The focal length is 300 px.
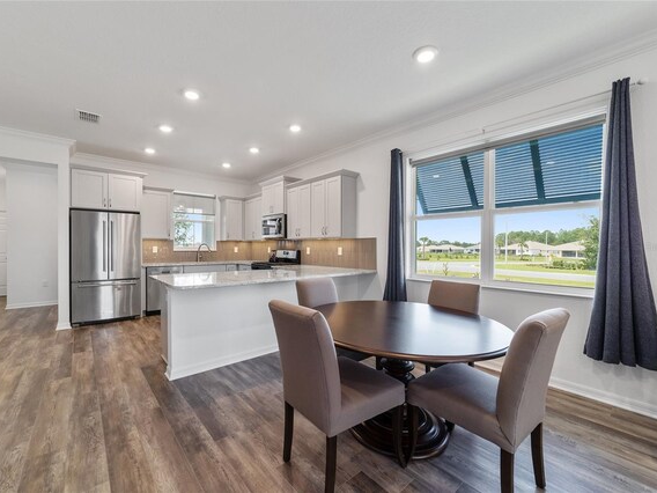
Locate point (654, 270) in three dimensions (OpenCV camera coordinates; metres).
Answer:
(2.35, 0.17, 2.26)

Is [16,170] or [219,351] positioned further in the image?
[16,170]

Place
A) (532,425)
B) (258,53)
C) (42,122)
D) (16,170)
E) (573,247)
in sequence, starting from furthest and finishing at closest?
(16,170) → (42,122) → (573,247) → (258,53) → (532,425)

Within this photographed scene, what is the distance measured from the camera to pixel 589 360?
8.33 ft

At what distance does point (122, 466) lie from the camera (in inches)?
64.4

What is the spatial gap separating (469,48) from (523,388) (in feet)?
7.62

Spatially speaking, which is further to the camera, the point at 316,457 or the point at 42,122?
the point at 42,122

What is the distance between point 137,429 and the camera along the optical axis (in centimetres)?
197

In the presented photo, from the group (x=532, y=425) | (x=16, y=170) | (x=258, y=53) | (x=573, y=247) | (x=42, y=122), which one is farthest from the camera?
(x=16, y=170)

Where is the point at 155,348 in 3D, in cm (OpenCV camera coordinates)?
(-205, 121, 344)

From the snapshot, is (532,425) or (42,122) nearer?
(532,425)

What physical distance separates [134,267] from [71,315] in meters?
1.03

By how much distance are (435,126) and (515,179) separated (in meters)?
1.06

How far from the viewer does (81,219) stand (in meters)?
4.28

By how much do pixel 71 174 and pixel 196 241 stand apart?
2.38m

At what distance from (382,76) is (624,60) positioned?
1795 mm

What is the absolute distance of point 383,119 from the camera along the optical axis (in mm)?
3587

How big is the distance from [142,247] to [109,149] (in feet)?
5.84

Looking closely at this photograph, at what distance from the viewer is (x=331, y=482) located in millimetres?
1441

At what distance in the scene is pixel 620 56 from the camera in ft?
7.75

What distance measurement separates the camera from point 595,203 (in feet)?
8.51

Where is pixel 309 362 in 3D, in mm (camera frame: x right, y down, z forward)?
(-99, 580, 1488)

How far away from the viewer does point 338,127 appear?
3803 mm
